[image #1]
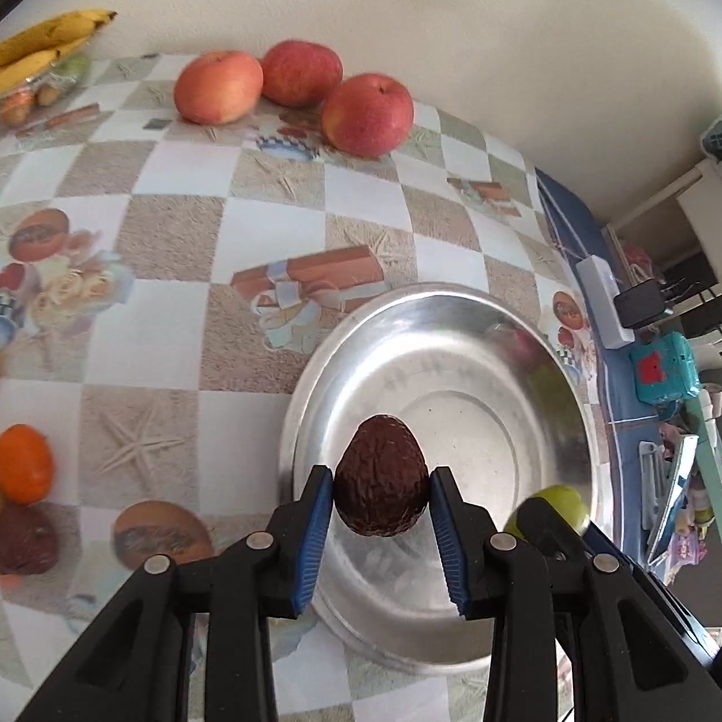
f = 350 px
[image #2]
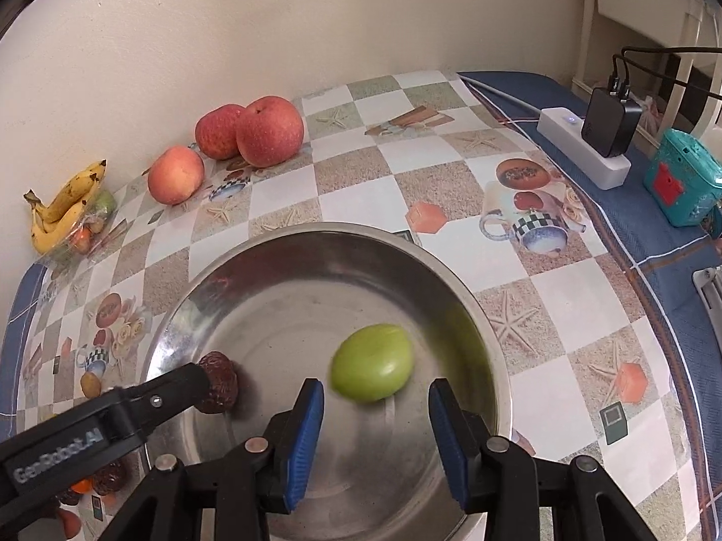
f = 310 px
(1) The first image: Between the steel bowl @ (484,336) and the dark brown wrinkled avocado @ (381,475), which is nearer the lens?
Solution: the dark brown wrinkled avocado
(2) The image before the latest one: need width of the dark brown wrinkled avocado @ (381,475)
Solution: about 3.3 cm
